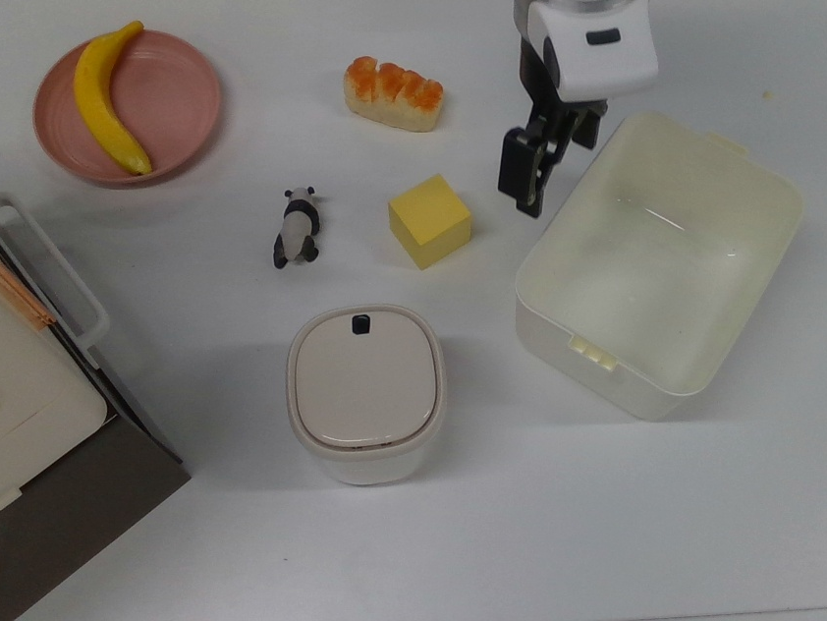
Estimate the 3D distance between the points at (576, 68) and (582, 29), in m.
0.028
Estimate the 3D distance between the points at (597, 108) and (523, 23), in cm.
13.5
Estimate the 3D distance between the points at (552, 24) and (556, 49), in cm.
1.8
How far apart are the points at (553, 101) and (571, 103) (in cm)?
1.3
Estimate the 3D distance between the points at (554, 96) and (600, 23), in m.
0.076
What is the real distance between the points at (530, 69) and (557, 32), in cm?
7.2
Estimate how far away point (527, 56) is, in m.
0.620
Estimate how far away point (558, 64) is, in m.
0.550
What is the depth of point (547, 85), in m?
0.624
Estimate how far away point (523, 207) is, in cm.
71.2
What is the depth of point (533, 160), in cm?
64.9
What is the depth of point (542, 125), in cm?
65.1
